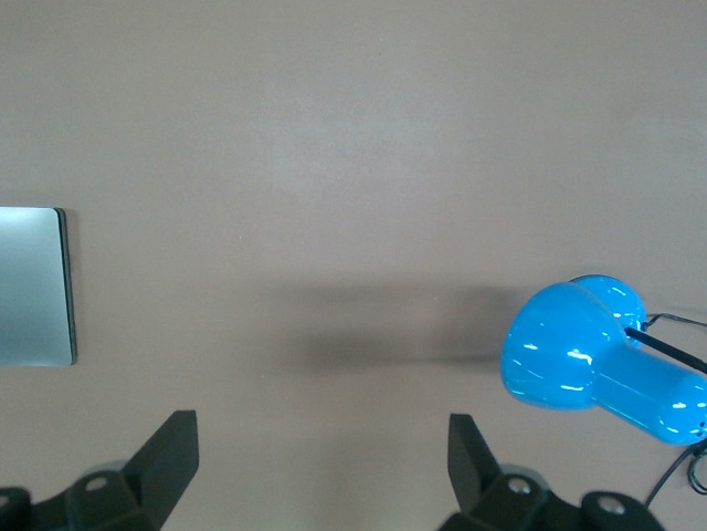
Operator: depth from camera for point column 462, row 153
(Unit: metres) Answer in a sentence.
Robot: Point column 462, row 153 has a depth from the camera of 0.543m.
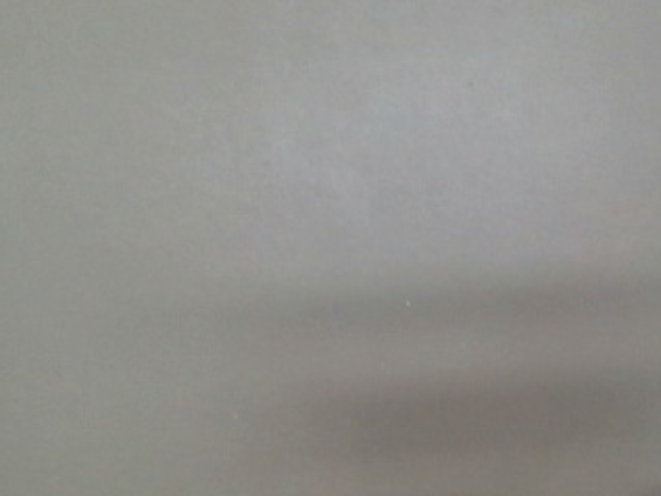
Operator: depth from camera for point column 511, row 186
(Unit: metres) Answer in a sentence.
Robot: Point column 511, row 186 has a depth from the camera of 0.556m.
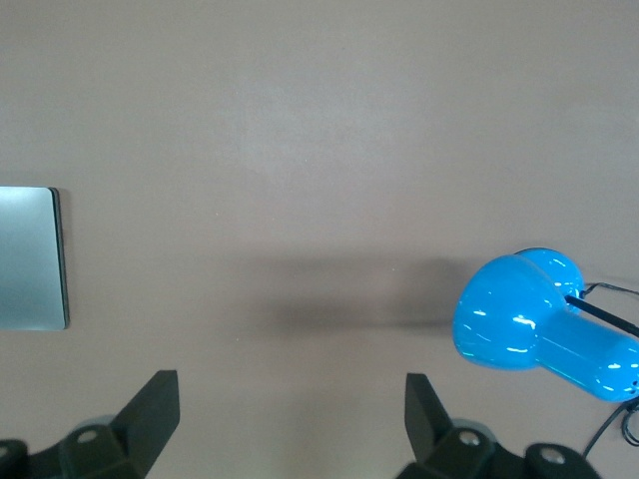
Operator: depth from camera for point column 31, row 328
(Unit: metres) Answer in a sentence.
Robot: Point column 31, row 328 has a depth from the camera of 0.571m.
